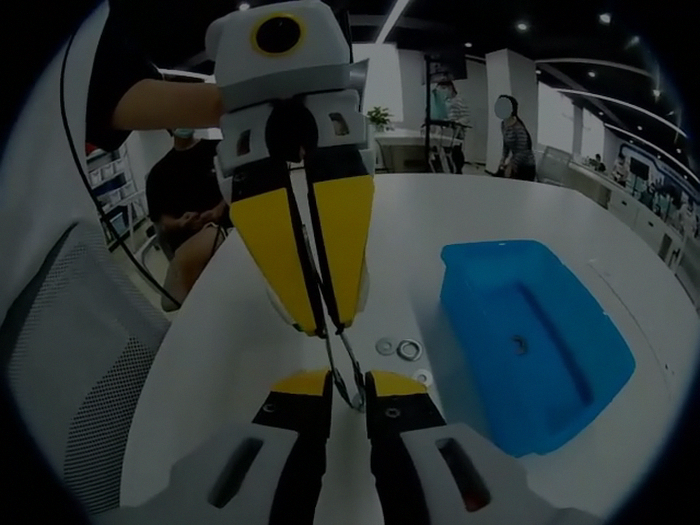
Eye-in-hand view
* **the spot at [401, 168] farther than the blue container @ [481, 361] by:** 98.0 inches
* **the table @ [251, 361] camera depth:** 6.2 inches
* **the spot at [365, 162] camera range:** 3.3 inches
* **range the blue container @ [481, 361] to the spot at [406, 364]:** 2.1 inches
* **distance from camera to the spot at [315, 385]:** 3.3 inches
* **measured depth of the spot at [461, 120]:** 53.4 inches
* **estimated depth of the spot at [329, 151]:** 3.2 inches
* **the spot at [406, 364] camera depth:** 5.9 inches
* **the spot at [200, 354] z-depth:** 6.3 inches
